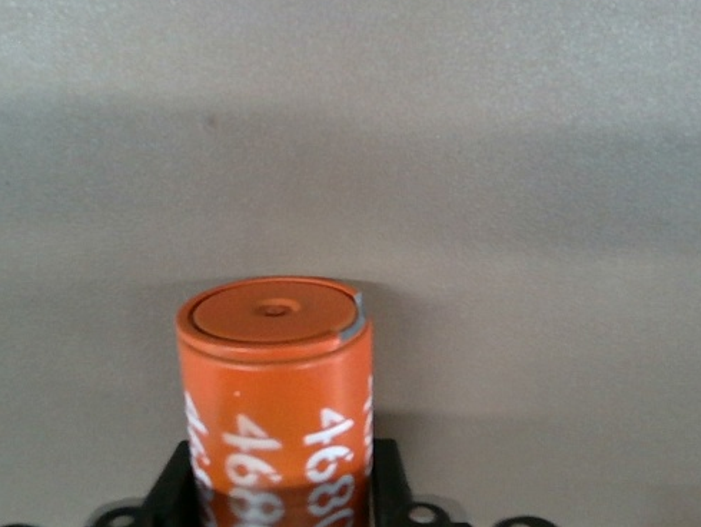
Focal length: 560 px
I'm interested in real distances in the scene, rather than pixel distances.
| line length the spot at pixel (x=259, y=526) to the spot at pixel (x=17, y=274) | 3.7in. |
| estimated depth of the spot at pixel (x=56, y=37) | 5.1in. |
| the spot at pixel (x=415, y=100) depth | 5.3in. |
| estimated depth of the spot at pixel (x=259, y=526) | 4.8in. |
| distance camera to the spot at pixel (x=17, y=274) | 5.8in. |
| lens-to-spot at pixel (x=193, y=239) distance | 5.7in. |
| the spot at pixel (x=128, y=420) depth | 6.3in. |
